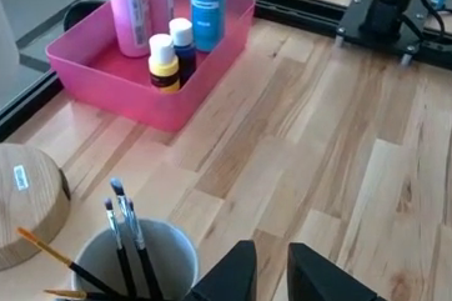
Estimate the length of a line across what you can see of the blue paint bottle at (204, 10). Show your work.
True span ≈ 4.5 cm
Edges: (191, 10), (224, 10)
Apparent span = 224 - 191 = 33 px
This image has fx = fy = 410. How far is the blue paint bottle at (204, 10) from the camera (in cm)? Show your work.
Distance from the camera = focal length × true span / apparent span = 410 × 4.5 / 33 = 55.9 cm
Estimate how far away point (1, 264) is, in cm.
37.0
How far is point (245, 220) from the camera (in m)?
0.43
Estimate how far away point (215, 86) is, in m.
0.56
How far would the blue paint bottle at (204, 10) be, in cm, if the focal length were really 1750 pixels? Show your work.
Distance from the camera = focal length × true span / apparent span = 1750 × 4.5 / 33 = 238.6 cm
